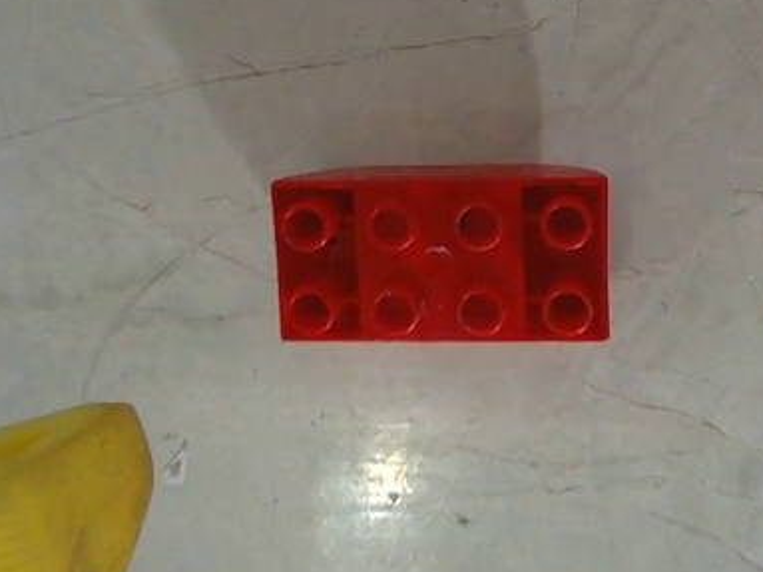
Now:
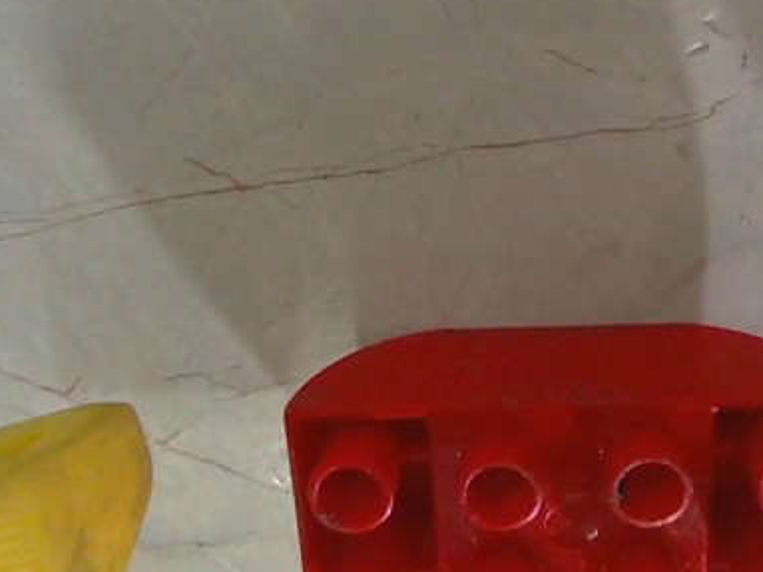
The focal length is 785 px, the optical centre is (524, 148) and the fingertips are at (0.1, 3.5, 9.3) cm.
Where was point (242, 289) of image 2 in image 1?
[254, 139]
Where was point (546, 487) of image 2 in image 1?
[419, 226]
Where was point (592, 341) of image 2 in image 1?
[465, 167]
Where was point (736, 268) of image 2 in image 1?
[559, 127]
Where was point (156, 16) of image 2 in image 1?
out of view
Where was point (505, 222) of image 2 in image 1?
[414, 95]
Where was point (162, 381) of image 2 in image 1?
[203, 202]
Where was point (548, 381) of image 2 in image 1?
[427, 175]
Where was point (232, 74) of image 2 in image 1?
[255, 3]
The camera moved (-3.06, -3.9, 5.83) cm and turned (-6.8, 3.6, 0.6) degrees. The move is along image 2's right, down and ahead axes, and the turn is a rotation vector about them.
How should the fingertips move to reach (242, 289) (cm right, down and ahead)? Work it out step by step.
In image 1: (254, 139)
Lens distortion: small
Without the rotation = (254, 139) rotated by (6.8, -3.6, -0.6) degrees = (194, 47)
Parallax in y = 47 - 289 = -242 px
Pixels from centre = 47 - 148 = -101 px
Depth = (focal length * move down - pixels from centre * move ahead) / parallax = (785 * (-3.9) - (-101) * 5.83) / (-242) = (-3061.5 - (-588.83)) / (-242) = -2472.67 / (-242) = 10.2 cm
Right of the camera = (x - centre x) * depth / focal length = (242 - 524) * 10.2 / 785 = -3.7 cm
Down from the camera = (y - centre y) * depth / focal length = (289 - 148) * 10.2 / 785 = 1.8 cm
Offset = (right, down, depth) - fingertips = (-3.7, 1.8, 10.2) - (0.1, 3.5, 9.3) = (-3.8, -1.7, 0.9) cm
Between the fingers? no
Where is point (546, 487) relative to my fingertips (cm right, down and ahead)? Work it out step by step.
In image 1: (419, 226)
Lens distortion: small
Without the rotation = (419, 226) rotated by (6.8, -3.6, -0.6) degrees = (369, 134)
Parallax in y = 134 - 487 = -353 px
Pixels from centre = 134 - 148 = -14 px
Depth = (focal length * move down - pixels from centre * move ahead) / parallax = (785 * (-3.9) - (-14) * 5.83) / (-353) = (-3061.5 - (-81.62)) / (-353) = -2979.88 / (-353) = 8.4 cm
Right of the camera = (x - centre x) * depth / focal length = (546 - 524) * 8.4 / 785 = 0.2 cm
Down from the camera = (y - centre y) * depth / focal length = (487 - 148) * 8.4 / 785 = 3.6 cm
Offset = (right, down, depth) - fingertips = (0.2, 3.6, 8.4) - (0.1, 3.5, 9.3) = (0.1, 0.1, -0.9) cm
Between the fingers? yes
